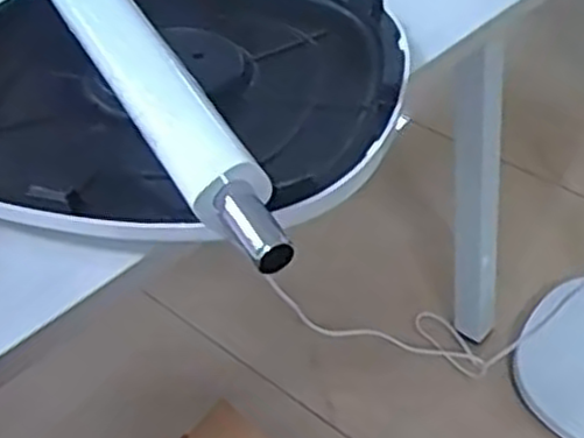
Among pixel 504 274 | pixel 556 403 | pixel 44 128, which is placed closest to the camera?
pixel 44 128

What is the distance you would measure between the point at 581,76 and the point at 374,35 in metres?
1.422

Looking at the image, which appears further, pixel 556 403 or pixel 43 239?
pixel 556 403

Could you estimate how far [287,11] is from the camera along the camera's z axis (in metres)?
0.785

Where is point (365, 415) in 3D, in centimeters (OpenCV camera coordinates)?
(11.8, 31.8, 141.0)

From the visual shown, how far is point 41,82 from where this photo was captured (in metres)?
0.677

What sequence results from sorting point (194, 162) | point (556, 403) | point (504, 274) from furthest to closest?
point (504, 274), point (556, 403), point (194, 162)

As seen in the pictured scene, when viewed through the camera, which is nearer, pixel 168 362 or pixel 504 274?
pixel 168 362

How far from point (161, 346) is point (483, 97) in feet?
2.130

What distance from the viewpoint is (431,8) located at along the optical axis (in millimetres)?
1276

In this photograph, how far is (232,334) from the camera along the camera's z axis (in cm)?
142.0

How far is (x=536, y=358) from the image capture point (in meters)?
1.361

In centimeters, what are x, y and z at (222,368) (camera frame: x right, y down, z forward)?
(-11.7, 24.9, 143.5)

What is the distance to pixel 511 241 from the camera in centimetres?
222.4

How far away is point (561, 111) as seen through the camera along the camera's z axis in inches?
80.44

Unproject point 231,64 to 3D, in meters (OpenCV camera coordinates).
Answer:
(-0.051, -0.130, 0.709)

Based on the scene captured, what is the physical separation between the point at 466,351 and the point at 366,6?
2.716ft

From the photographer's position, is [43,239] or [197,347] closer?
[43,239]

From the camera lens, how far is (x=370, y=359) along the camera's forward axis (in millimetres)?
1418

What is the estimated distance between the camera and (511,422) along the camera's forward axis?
1.367 metres

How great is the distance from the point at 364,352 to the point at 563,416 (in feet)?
1.041

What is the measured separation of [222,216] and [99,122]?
0.183 m

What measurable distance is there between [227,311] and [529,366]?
0.484 m
